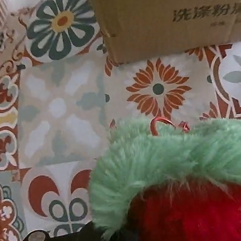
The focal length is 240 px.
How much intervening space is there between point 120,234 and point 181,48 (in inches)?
6.63

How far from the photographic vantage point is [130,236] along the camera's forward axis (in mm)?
76

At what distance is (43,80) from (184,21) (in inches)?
5.71

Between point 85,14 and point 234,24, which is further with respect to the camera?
point 85,14

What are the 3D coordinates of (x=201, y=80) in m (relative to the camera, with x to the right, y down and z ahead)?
(0.069, -0.035, 0.199)

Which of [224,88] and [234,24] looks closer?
[234,24]

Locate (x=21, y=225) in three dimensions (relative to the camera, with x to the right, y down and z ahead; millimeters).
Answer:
(-98, 95, 199)

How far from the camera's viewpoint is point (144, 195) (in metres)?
0.078

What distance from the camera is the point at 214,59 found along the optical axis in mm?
202

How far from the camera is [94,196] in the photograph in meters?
0.081

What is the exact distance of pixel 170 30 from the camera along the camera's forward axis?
17.3 cm

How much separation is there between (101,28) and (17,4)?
0.194 metres

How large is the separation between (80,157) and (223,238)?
0.507ft

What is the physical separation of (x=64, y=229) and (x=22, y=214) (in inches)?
1.78

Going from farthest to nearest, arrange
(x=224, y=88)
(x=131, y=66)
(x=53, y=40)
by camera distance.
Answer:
1. (x=53, y=40)
2. (x=131, y=66)
3. (x=224, y=88)

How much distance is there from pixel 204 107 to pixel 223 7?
0.084 meters

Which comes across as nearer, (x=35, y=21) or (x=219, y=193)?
(x=219, y=193)

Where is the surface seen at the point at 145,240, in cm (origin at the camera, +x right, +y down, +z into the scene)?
(0.6, 4.0, 7.5)

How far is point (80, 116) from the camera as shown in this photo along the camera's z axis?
0.702ft

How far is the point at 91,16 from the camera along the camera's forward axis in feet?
0.804

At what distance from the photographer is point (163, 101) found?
202mm

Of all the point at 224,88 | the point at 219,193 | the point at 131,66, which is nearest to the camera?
the point at 219,193

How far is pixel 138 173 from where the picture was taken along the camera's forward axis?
7.6 cm
